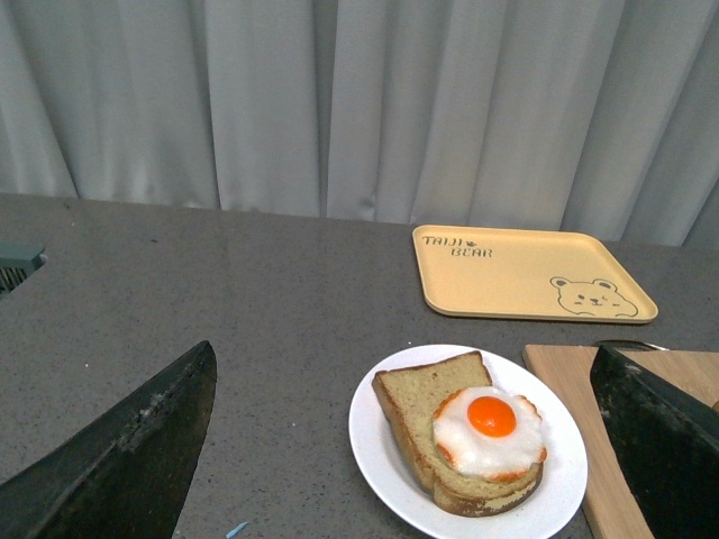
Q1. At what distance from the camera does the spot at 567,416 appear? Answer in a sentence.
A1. The spot at 567,416 has a depth from the camera of 40cm.

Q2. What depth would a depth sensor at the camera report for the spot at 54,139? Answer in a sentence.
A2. The camera sees the spot at 54,139 at a depth of 73cm.

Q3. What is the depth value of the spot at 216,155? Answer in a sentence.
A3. The estimated depth of the spot at 216,155 from the camera is 72cm.

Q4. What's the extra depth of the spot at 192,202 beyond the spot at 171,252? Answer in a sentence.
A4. The distance from the camera to the spot at 192,202 minus the distance to the spot at 171,252 comes out to 13cm.

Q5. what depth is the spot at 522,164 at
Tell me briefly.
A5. The spot at 522,164 sits 70cm from the camera.

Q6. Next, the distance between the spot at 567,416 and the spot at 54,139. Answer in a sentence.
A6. The Euclidean distance from the spot at 567,416 to the spot at 54,139 measures 84cm.

